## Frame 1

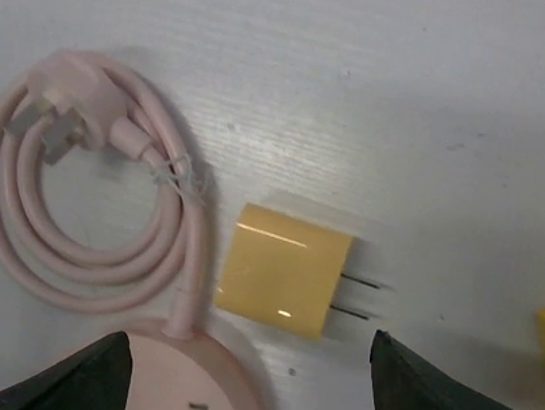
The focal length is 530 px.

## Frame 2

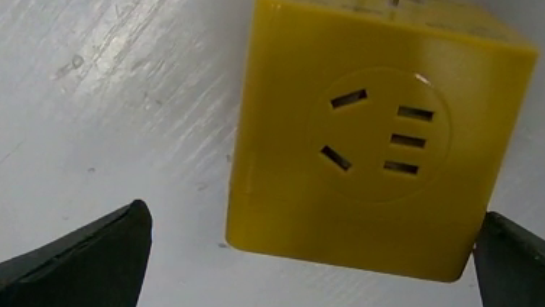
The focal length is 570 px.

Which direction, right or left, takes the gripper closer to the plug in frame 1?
left

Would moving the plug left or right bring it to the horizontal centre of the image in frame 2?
left

